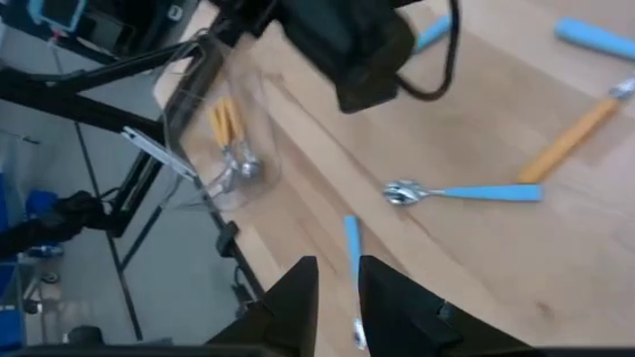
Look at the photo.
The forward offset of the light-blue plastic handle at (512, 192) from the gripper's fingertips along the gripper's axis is 0.232 metres.
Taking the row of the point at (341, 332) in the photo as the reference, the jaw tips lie above it.
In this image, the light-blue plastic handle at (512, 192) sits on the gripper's right.
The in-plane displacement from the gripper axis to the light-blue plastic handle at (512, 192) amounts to 0.189 metres to the right and 0.052 metres down.
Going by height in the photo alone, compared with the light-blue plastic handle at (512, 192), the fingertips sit lower.
